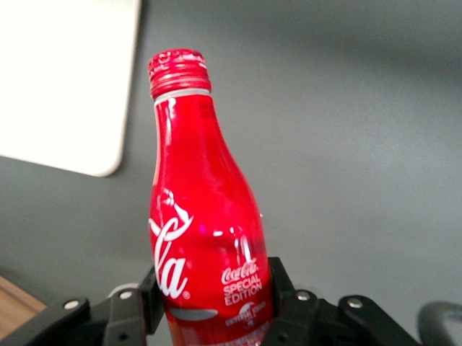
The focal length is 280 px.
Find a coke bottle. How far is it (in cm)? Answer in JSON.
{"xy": [207, 241], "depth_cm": 11.2}
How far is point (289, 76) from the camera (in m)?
0.358
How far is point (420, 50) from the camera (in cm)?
34.2
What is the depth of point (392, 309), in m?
0.396
